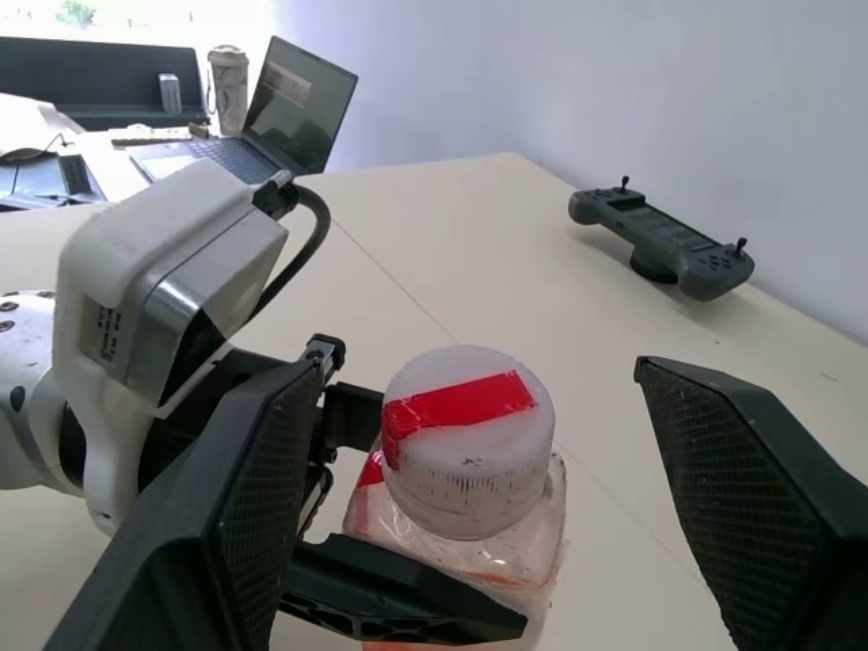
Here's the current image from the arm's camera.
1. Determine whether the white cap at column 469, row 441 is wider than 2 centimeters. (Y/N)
Y
